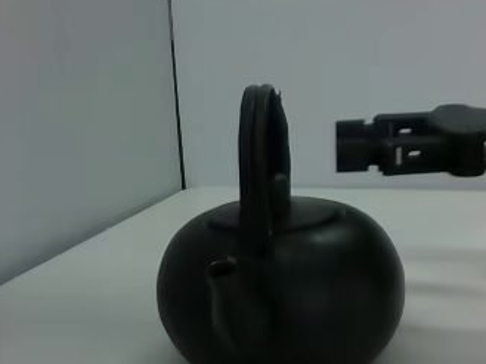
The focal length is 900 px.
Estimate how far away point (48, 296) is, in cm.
67.7
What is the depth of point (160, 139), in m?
0.94
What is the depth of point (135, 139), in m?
0.90
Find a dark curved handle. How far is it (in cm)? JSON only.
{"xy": [262, 132], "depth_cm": 45.5}
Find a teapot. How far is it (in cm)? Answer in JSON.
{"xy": [282, 287], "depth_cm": 44.7}
